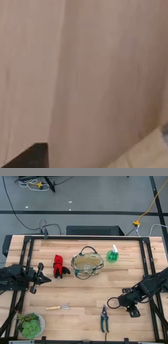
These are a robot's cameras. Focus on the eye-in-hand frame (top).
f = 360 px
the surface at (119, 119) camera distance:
153mm.
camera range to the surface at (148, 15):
145mm.
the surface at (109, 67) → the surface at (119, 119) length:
23mm.
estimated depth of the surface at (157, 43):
145mm.
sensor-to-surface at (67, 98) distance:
159mm.
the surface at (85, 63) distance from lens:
155mm.
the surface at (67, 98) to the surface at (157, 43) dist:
45mm.
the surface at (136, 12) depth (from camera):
146mm.
